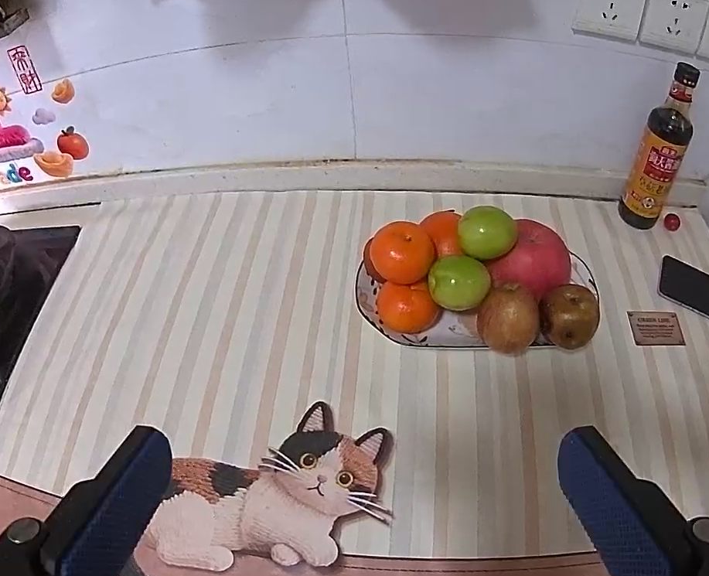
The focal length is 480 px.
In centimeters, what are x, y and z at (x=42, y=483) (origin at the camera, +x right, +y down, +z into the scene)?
(-35.1, 21.9, 41.6)

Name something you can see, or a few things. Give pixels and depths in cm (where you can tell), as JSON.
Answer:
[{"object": "oval plate", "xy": [581, 272]}, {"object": "big red apple", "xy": [530, 260], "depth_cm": 46.2}]

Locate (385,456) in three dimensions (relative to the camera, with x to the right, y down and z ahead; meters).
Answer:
(0.029, 0.160, 0.431)

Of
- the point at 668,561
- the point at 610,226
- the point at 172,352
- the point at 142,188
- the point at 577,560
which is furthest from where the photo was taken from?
the point at 142,188

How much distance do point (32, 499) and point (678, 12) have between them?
93.5 centimetres

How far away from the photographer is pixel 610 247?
57.4 cm

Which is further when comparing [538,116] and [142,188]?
[142,188]

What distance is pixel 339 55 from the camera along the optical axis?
52.2 cm

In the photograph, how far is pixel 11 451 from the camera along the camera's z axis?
43.8cm

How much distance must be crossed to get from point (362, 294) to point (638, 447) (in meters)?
0.343

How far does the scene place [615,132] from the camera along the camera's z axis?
55.7 cm

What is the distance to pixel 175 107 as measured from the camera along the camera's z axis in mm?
589

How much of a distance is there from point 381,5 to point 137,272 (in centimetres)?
46.2

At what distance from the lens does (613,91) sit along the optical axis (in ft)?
1.673

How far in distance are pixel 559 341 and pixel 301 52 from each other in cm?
43.7

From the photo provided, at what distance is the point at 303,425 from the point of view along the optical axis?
0.457 metres

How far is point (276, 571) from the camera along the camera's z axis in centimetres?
36.5

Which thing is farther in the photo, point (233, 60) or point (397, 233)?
point (233, 60)
